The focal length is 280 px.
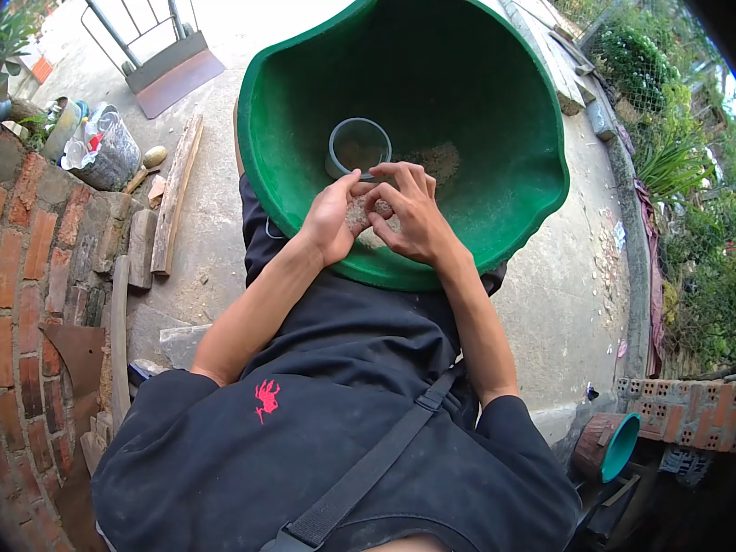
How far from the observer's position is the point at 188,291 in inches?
31.40

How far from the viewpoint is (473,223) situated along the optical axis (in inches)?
17.92

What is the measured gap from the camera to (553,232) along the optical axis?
107.2 cm

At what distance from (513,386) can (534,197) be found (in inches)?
11.49

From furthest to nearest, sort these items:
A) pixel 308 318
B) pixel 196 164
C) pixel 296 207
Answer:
pixel 196 164 > pixel 296 207 > pixel 308 318

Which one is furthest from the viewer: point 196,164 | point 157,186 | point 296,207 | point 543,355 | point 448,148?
point 543,355

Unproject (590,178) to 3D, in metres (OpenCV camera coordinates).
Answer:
(1.342, -0.569, 1.218)

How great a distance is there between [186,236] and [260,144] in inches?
27.25

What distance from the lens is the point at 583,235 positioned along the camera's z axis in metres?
1.111

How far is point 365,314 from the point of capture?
339 millimetres

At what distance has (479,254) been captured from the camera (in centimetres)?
40.5

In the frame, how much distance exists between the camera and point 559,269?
1055mm

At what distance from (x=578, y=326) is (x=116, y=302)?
1.827 meters

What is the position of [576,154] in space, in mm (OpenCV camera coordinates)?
(1249, -704, 1218)

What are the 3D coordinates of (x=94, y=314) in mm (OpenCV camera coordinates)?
(-938, 135, 622)

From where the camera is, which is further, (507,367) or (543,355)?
(543,355)

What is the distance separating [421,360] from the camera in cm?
35.0

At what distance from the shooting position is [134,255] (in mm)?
697

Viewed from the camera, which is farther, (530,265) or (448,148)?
(530,265)

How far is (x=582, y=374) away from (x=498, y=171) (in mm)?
1150

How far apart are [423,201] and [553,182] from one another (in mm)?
229

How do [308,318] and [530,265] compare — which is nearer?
[308,318]

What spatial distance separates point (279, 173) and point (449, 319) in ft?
1.046
